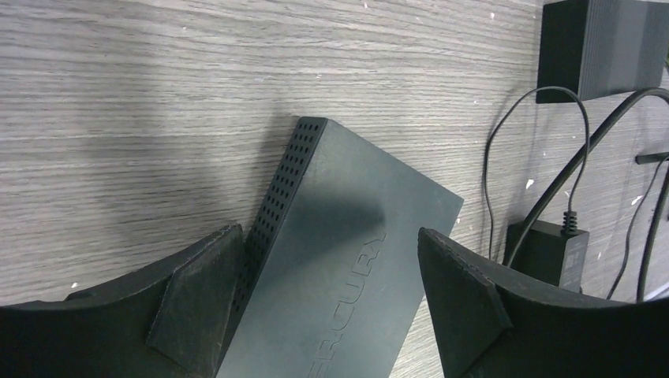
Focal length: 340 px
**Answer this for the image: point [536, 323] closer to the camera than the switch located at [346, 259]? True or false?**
True

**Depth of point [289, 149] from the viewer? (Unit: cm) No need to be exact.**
15 cm

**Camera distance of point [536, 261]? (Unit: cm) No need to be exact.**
25 cm

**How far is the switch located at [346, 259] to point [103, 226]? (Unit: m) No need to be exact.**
0.10 m

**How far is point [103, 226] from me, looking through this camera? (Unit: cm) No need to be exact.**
12 cm

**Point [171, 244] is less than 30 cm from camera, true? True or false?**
True

